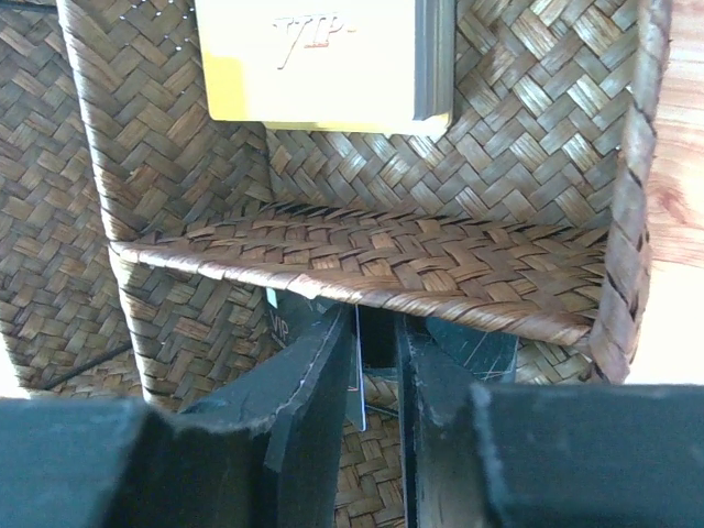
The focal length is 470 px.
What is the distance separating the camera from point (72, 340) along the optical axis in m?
0.262

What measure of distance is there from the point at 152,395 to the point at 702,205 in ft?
0.643

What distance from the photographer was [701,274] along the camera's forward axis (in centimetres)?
13.9

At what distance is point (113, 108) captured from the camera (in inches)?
6.03

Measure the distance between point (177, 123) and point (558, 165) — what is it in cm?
13.4

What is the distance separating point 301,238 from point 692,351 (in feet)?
0.444

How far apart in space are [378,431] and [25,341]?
17.9cm

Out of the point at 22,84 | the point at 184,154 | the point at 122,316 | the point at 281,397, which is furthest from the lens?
the point at 122,316

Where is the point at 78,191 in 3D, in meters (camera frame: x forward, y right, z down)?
(0.257, -0.142, -0.038)

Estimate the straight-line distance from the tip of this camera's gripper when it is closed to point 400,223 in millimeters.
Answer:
40

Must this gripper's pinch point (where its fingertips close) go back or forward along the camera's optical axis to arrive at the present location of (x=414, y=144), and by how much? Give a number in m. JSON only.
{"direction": "forward", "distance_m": 0.027}

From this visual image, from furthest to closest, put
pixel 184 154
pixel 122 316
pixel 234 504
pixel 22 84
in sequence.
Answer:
pixel 122 316, pixel 22 84, pixel 184 154, pixel 234 504

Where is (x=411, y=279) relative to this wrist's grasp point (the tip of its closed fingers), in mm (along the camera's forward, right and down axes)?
(-31, 9, -13)

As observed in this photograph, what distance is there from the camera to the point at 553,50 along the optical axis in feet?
0.463

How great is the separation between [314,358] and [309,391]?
0.056ft

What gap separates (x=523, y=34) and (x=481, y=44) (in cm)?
1.4

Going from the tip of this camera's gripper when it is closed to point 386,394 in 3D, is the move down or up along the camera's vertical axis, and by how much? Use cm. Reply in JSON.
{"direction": "down", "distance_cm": 4.4}

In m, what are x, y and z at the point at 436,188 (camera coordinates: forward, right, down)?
(0.177, 0.032, -0.029)

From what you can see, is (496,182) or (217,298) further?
(217,298)

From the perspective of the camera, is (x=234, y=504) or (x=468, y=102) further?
(x=468, y=102)

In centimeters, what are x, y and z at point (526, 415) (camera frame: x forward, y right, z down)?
(3.2, 1.2, 1.1)

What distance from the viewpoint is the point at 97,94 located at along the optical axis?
148mm

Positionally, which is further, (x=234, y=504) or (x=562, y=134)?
(x=562, y=134)

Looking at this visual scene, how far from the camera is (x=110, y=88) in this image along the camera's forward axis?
5.95 inches

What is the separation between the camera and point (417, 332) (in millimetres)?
120

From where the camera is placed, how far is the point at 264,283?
12.8 centimetres

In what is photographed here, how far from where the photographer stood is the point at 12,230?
234 mm
